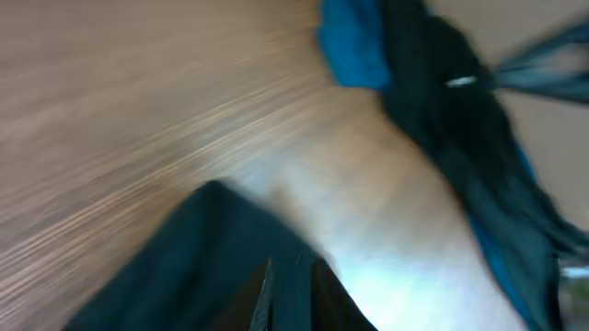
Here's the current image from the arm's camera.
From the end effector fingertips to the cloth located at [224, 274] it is 12.8 cm.
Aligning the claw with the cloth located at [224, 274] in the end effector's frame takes 4.8 cm left and 8.6 cm down.
